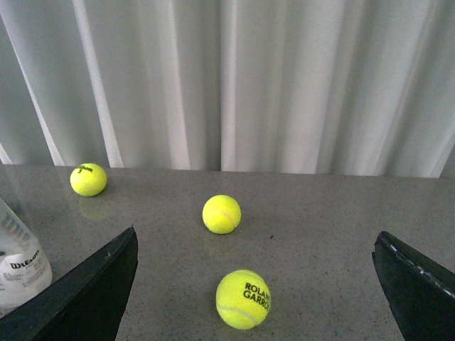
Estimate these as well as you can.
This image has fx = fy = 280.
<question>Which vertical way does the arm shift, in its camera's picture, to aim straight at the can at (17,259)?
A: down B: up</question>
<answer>A: down</answer>
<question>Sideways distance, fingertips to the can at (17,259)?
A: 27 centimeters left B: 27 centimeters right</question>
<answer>A: 27 centimeters left</answer>
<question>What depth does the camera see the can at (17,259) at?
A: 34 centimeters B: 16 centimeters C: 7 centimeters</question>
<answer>A: 34 centimeters</answer>
